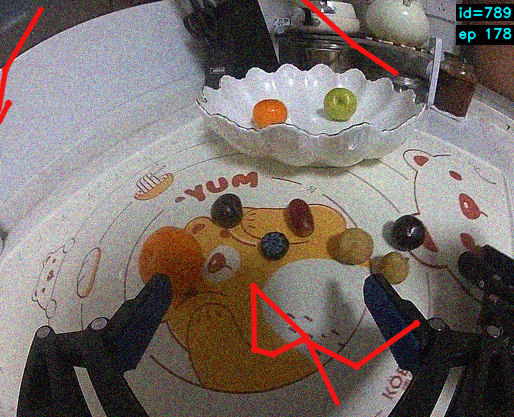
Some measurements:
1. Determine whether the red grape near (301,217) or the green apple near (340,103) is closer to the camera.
The red grape.
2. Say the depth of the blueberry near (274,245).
~162 mm.
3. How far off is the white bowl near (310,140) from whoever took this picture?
~174 mm.
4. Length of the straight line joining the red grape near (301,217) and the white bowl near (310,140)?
~61 mm.
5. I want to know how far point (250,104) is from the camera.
~345 mm.
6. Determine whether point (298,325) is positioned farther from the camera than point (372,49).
Nope.
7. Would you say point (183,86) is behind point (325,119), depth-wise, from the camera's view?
Yep.
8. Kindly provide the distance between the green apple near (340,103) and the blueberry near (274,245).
~240 mm.
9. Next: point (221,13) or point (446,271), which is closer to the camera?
Point (446,271).
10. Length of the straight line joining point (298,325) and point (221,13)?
~438 mm.
